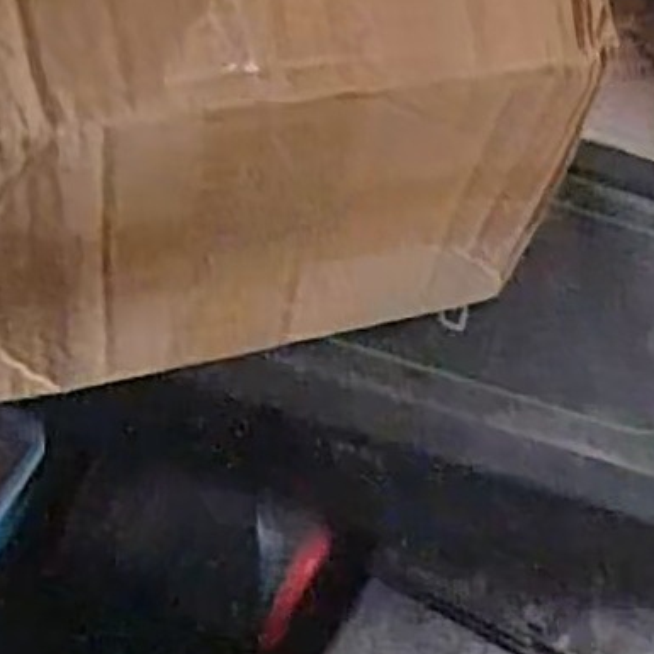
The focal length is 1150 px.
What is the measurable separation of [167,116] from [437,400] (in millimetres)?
171

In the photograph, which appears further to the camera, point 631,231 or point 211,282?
point 631,231

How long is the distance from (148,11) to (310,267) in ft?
0.386

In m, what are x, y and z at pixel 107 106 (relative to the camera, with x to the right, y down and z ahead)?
(-0.050, -0.051, 0.270)

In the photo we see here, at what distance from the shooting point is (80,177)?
0.945 feet

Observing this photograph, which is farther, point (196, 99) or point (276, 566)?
point (276, 566)

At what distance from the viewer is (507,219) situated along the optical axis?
377 millimetres

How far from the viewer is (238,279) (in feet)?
1.189

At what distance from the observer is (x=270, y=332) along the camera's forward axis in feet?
1.304

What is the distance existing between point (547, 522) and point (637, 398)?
0.188 ft

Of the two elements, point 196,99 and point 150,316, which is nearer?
point 196,99

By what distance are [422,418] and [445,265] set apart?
5.4 centimetres

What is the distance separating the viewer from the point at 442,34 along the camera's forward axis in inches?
11.65

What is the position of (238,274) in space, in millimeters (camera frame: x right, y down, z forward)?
(-27, -16, 360)

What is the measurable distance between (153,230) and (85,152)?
5.0cm

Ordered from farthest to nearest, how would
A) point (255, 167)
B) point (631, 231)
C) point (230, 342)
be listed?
point (631, 231), point (230, 342), point (255, 167)

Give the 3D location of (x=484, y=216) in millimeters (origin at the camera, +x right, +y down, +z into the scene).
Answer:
(52, -36, 373)

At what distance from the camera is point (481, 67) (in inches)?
11.72

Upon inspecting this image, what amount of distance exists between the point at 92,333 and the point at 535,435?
0.518ft

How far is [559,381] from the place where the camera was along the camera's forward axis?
422 millimetres

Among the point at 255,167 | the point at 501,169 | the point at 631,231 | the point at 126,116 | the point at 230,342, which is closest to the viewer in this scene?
the point at 126,116

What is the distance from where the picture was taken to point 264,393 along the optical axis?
15.66 inches

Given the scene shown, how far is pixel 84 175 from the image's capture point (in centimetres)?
28.7
